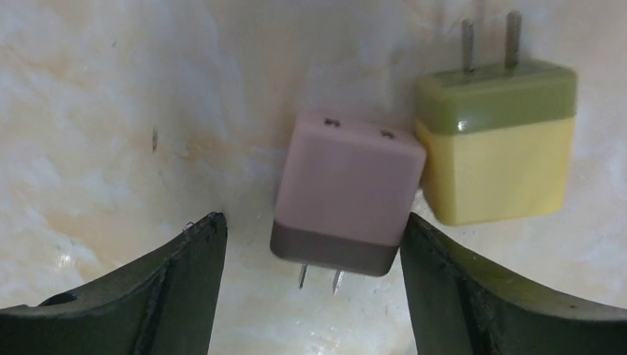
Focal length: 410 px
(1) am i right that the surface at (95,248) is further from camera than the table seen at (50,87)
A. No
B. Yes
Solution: B
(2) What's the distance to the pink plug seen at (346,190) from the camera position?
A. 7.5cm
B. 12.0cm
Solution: B
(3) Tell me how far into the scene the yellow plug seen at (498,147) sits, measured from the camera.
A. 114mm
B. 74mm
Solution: A
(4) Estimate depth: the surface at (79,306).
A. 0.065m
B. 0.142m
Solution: A
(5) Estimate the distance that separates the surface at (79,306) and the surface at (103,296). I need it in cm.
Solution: 0.8cm
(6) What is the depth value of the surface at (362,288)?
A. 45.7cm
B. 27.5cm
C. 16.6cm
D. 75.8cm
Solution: C
